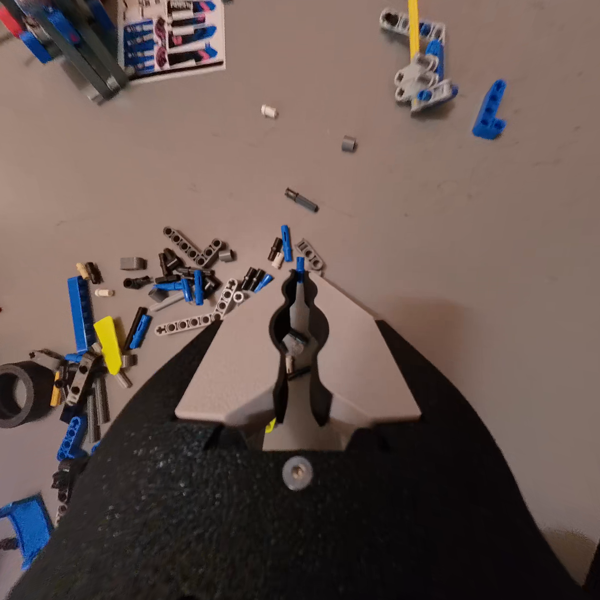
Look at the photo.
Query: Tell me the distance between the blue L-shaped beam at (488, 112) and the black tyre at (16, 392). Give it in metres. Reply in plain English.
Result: Close to 0.373 m.
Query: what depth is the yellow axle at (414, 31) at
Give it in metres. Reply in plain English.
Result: The depth is 0.146 m.
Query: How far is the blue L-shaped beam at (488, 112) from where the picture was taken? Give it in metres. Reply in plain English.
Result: About 0.156 m from the camera.
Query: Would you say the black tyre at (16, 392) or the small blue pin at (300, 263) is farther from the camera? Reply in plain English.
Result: The black tyre is the more distant one.
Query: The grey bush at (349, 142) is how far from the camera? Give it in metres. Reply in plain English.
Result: The grey bush at (349, 142) sits about 0.163 m away.
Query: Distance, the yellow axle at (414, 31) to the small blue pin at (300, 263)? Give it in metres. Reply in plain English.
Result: About 0.149 m, straight-line.
